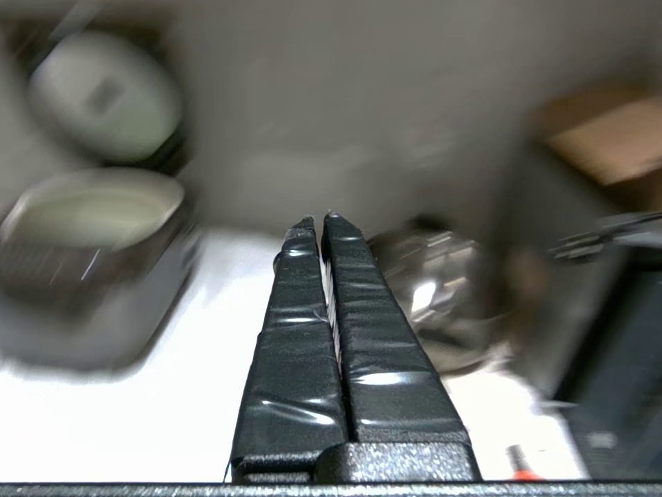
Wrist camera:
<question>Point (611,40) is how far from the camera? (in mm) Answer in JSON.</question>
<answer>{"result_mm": 740}</answer>
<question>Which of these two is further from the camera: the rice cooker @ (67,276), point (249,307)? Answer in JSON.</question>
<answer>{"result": "point (249,307)"}</answer>
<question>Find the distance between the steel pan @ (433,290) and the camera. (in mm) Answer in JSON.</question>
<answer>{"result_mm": 790}</answer>
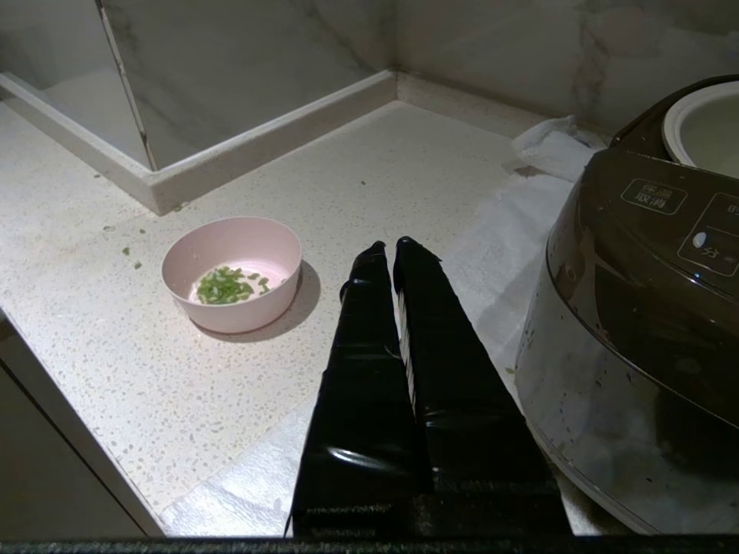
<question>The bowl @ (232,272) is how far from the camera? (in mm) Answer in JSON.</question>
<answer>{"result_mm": 462}</answer>
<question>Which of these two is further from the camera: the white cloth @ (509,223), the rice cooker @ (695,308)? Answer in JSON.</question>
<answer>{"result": "white cloth"}</answer>
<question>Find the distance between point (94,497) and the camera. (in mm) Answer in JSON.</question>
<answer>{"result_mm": 705}</answer>
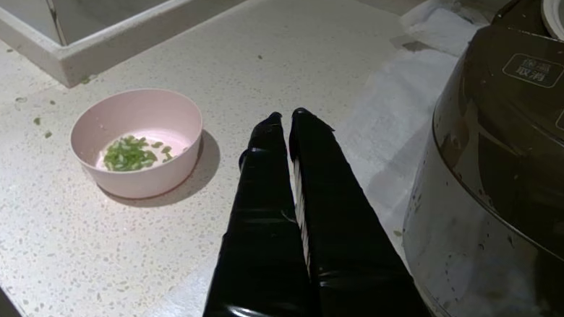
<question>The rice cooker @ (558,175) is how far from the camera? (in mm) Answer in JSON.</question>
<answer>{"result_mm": 180}</answer>
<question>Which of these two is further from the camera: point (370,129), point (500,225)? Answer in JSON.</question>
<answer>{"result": "point (370,129)"}</answer>
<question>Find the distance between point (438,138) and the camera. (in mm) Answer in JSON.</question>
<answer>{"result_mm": 244}</answer>
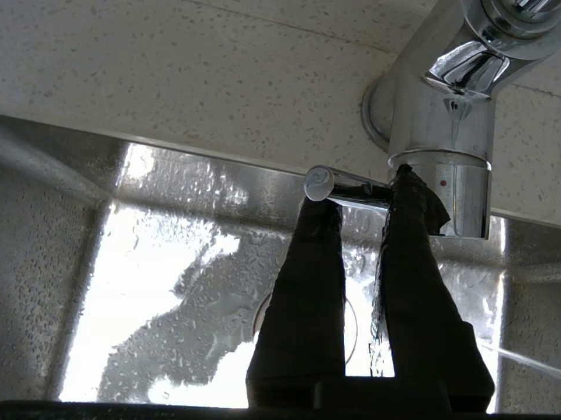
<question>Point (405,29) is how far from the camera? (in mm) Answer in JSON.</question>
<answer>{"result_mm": 217}</answer>
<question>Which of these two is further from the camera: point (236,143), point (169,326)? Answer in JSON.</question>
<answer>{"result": "point (169,326)"}</answer>
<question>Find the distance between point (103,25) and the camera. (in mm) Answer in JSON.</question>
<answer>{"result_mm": 223}</answer>
